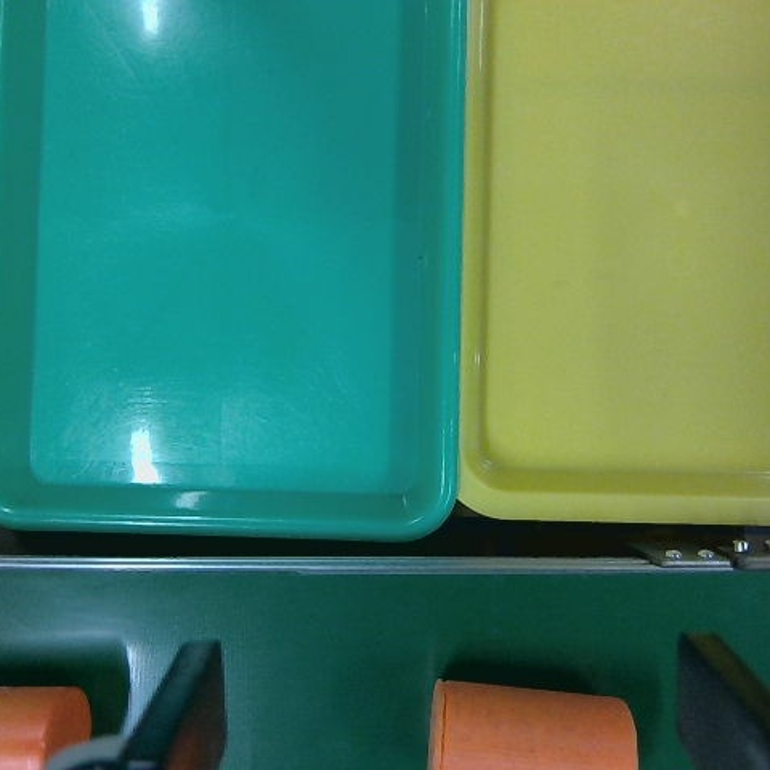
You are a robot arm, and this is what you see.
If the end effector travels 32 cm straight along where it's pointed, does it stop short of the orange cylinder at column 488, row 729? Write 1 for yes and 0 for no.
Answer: 0
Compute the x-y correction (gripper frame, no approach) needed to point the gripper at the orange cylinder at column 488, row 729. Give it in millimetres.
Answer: right 28 mm; down 99 mm
